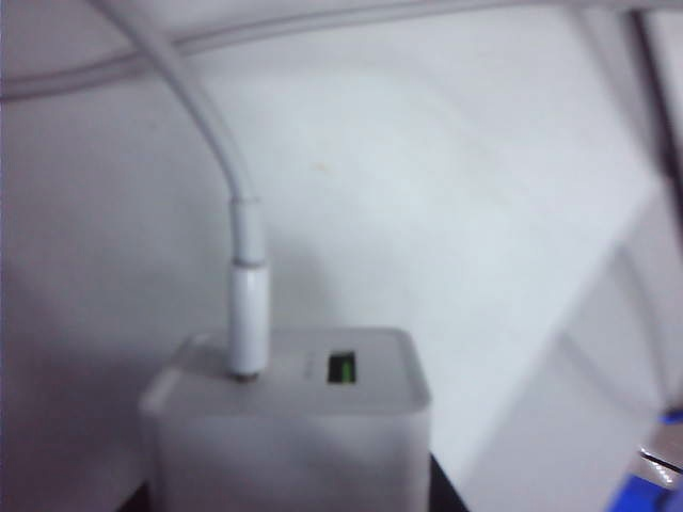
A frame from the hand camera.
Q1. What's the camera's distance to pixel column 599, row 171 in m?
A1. 0.157 m

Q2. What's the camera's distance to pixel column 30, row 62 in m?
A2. 0.099 m

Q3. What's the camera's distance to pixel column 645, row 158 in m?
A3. 0.164 m

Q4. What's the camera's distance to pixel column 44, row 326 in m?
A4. 0.103 m

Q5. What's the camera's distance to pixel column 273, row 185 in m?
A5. 0.119 m

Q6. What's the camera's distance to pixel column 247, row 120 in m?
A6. 0.116 m

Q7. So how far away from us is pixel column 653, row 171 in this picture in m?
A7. 0.166 m

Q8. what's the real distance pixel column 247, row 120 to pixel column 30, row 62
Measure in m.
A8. 0.045 m

